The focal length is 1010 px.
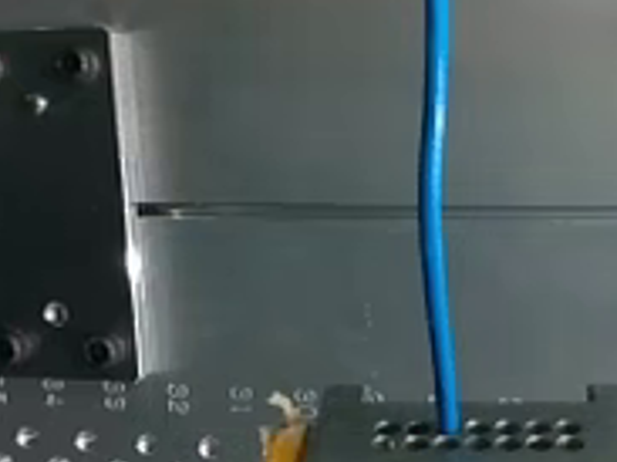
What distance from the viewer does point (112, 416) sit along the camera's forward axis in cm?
31.4

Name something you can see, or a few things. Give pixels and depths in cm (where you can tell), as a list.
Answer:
- blue cable [433,143]
- black bolted plate [45,200]: 30.7 cm

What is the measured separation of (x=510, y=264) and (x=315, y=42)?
0.079 meters

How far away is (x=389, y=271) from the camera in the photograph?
0.912ft

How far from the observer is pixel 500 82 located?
0.859 feet

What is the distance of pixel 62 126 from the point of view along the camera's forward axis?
0.302m

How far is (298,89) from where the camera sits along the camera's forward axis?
0.922 feet

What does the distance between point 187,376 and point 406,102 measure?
0.103 meters

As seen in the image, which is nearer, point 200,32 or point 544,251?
point 544,251

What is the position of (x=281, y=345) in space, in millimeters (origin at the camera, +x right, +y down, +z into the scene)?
(-8, 33, 292)

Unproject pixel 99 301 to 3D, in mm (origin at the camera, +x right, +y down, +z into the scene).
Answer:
(-60, 21, 305)

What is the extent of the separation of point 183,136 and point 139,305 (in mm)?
50

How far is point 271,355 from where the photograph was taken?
0.963 feet

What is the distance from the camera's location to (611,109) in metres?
0.252

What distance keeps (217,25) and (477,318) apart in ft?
0.346

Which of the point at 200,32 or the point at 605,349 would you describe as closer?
the point at 605,349

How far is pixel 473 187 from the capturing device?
26.7 centimetres

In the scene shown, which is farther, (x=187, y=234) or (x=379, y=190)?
(x=187, y=234)
